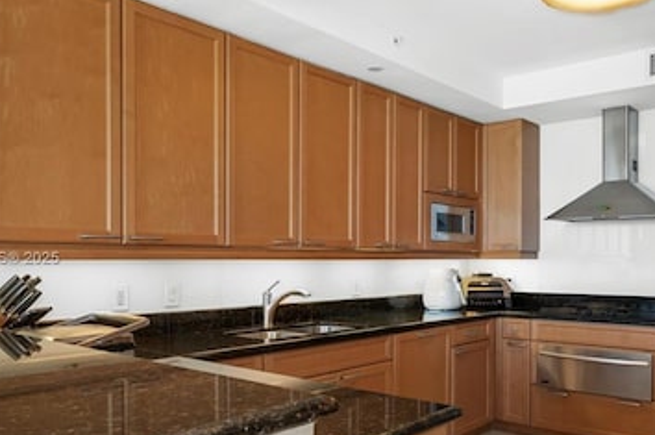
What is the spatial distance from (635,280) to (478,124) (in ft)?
5.26

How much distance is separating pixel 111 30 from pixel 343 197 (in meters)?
1.42

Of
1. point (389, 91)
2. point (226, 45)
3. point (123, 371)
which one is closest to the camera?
point (123, 371)

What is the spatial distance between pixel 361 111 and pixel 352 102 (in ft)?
0.26

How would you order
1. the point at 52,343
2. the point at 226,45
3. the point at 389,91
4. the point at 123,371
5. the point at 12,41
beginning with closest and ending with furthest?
the point at 123,371 < the point at 52,343 < the point at 12,41 < the point at 226,45 < the point at 389,91

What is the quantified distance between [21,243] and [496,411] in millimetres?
3055

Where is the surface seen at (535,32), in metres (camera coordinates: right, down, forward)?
(1.15, -1.02, 3.31)

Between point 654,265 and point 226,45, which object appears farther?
point 654,265

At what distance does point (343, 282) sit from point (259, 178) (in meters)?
1.18

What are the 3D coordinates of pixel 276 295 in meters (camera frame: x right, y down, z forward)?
(-0.28, 0.45, 3.56)

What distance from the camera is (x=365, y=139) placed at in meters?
3.63

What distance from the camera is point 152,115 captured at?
2.67 meters

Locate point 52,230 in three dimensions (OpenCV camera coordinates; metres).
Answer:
(-0.97, 0.05, 2.36)

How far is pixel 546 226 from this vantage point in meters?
4.50

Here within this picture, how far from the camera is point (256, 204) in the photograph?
9.94 ft

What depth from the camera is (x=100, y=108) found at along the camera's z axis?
2.52 meters

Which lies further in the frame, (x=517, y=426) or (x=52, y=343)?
(x=517, y=426)

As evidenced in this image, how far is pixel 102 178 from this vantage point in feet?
8.23

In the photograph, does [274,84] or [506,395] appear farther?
[506,395]

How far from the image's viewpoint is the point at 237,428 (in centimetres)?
72

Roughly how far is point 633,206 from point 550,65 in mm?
1056

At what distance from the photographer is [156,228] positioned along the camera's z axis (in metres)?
2.65

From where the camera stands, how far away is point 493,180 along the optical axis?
14.7ft
